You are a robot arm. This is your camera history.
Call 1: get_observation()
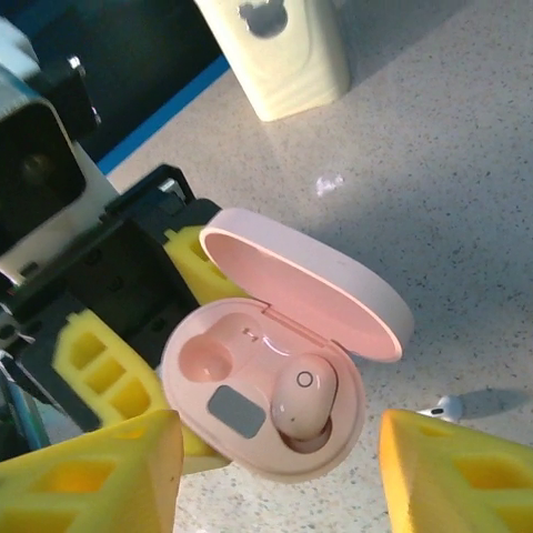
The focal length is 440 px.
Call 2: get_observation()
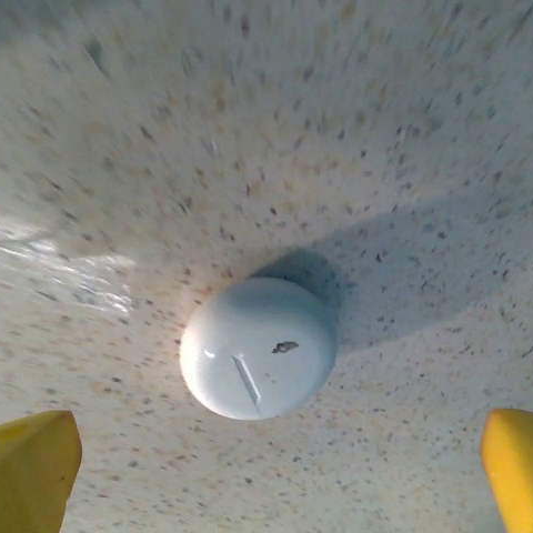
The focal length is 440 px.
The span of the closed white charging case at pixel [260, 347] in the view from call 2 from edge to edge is 47 millimeters.
